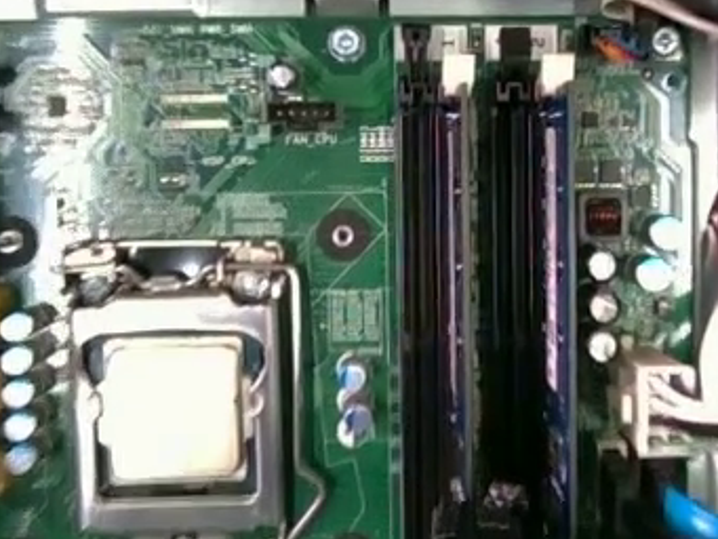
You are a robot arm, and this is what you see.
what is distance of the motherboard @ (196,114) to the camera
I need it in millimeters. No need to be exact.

190 mm

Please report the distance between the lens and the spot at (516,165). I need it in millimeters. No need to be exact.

178 mm

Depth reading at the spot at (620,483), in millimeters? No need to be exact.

176 mm

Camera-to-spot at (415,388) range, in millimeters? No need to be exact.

190 mm

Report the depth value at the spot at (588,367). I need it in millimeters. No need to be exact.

186 mm

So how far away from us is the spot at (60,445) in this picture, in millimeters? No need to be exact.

197 mm

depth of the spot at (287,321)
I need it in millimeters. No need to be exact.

192 mm

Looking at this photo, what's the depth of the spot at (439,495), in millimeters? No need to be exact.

190 mm

